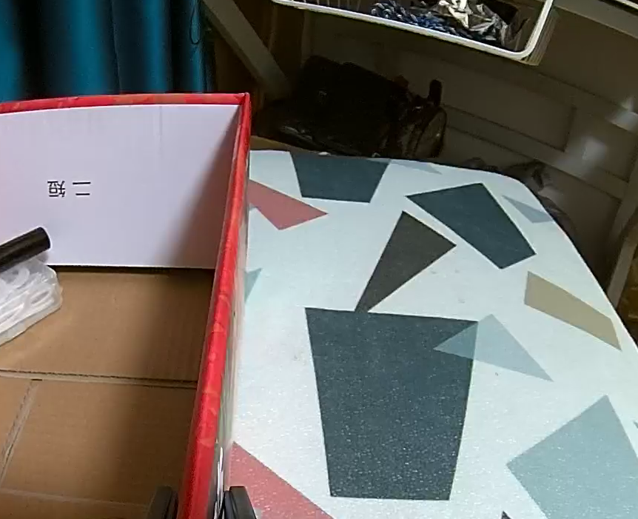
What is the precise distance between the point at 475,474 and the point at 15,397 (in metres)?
0.248

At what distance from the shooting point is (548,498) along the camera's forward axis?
0.262 m

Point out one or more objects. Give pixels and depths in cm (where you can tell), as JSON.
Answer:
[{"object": "patterned table", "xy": [448, 311], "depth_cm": 38.7}, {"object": "red cardboard box", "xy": [219, 326]}]

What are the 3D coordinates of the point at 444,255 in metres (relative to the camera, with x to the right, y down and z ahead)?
(0.104, -0.006, 0.452)

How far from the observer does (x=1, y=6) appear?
0.491 metres

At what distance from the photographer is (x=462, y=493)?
0.258m

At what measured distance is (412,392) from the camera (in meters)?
0.315

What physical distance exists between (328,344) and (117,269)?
0.490ft

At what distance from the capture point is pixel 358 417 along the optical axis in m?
0.292

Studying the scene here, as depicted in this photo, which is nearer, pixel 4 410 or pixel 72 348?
pixel 4 410

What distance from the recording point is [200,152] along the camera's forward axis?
0.326 meters

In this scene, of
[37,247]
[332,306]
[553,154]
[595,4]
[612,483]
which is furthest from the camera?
[553,154]

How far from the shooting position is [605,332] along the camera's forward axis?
1.319ft

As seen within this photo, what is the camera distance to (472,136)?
1.256 metres

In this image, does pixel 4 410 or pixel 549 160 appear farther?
pixel 549 160

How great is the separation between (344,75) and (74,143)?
0.866 metres

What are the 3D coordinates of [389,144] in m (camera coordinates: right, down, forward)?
(0.140, -0.222, 1.049)

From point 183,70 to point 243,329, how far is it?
1.769 feet
